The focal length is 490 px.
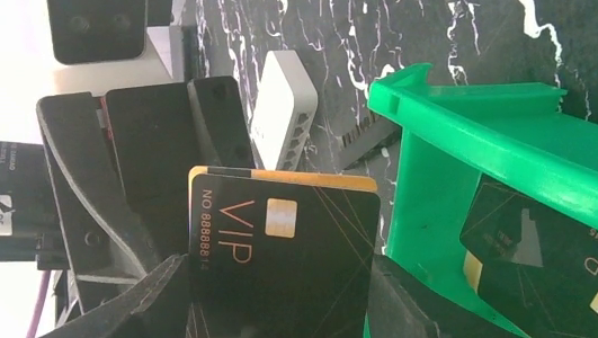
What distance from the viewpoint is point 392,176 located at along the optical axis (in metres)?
0.315

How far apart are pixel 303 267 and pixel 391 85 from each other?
0.258 feet

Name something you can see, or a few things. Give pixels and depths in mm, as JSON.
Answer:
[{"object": "white rounded box", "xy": [287, 106], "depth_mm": 406}, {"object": "card", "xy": [282, 298], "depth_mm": 141}]

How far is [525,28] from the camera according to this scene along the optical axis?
0.696 ft

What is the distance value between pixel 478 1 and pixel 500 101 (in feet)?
0.253

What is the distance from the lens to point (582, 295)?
18.4cm

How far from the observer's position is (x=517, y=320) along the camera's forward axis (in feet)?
0.710

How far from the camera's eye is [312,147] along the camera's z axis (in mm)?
423

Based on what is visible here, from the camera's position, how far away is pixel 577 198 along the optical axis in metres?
0.107

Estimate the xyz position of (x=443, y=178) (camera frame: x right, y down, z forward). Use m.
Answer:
(0.068, 0.005, 0.234)

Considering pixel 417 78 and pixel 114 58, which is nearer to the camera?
pixel 417 78

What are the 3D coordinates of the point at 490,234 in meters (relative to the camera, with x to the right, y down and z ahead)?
(0.089, 0.031, 0.227)

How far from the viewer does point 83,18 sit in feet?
0.699

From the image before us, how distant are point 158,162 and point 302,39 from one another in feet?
0.799

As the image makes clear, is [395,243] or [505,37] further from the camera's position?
[395,243]

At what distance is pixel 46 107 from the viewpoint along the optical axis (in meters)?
0.193

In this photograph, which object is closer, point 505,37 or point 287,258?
point 287,258

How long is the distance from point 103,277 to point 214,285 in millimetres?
73
